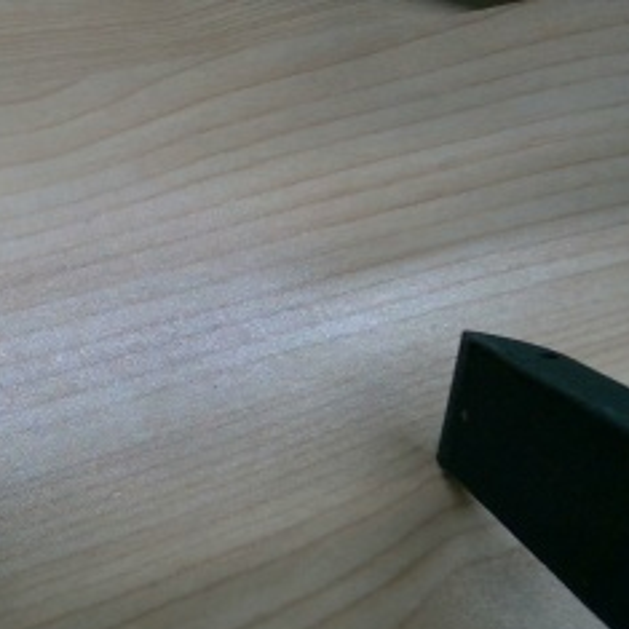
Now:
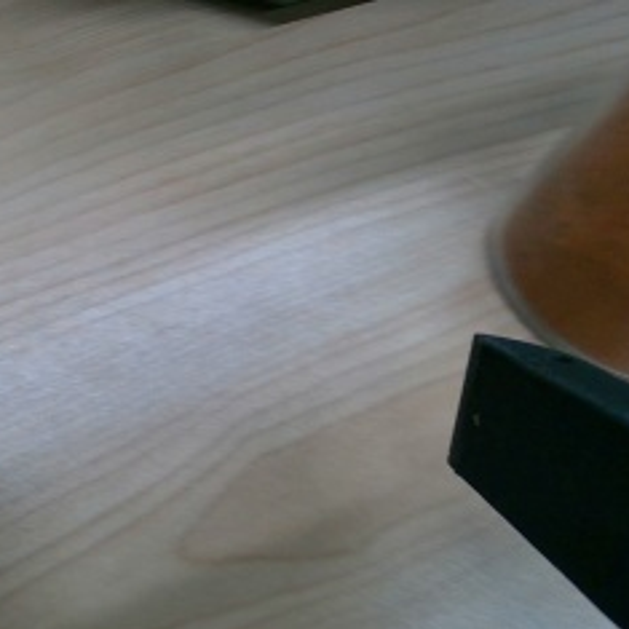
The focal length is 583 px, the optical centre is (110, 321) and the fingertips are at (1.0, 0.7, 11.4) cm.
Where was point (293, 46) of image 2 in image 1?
[497, 36]
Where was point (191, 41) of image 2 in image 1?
[370, 23]
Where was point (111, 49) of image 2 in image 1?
[273, 26]
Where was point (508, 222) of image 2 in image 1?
out of view
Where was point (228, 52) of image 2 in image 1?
[416, 38]
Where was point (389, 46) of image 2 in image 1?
[626, 42]
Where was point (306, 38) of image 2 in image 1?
[514, 27]
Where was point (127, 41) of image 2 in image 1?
[292, 18]
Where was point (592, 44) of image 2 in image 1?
out of view
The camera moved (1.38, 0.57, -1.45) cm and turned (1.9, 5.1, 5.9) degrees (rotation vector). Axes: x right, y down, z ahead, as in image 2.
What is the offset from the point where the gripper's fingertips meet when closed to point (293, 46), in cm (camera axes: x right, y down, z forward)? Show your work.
In image 1: (497, 36)
Lens distortion: small
Corrected for the turn = (497, 36) rotated by (-1.9, -5.1, -5.9) degrees = (393, 40)
Parallax in x = 393 - 293 = 100 px
Pixels from centre = 393 - 110 = 283 px
Depth = (focal length × move right - pixels from centre × move ahead) / parallax = (583 × 1.38 - 283 × (-1.45)) / 100 = (804.54 - (-410.35)) / 100 = 1214.89 / 100 = 12.1 cm
Right of the camera = (x - centre x) × depth / focal length = (293 - 110) × 12.1 / 583 = 3.8 cm
Down from the camera = (y - centre y) × depth / focal length = (46 - 321) × 12.1 / 583 = -5.7 cm
Offset = (right, down, depth) - fingertips = (3.8, -5.7, 12.1) - (1.0, 0.7, 11.4) = (2.8, -6.4, 0.7) cm
Would closing now pinch that exact spot? no
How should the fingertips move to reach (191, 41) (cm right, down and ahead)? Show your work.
In image 1: (370, 23)
Lens distortion: small
Corrected for the turn = (370, 23) rotated by (-1.9, -5.1, -5.9) degrees = (277, 35)
Parallax in x = 277 - 191 = 86 px
Pixels from centre = 277 - 110 = 167 px
Depth = (focal length × move right - pixels from centre × move ahead) / parallax = (583 × 1.38 - 167 × (-1.45)) / 86 = (804.54 - (-242.15)) / 86 = 1046.69 / 86 = 12.2 cm
Right of the camera = (x - centre x) × depth / focal length = (191 - 110) × 12.2 / 583 = 1.7 cm
Down from the camera = (y - centre y) × depth / focal length = (41 - 321) × 12.2 / 583 = -5.9 cm
Offset = (right, down, depth) - fingertips = (1.7, -5.9, 12.2) - (1.0, 0.7, 11.4) = (0.7, -6.6, 0.8) cm
Would closing now pinch that exact spot? no
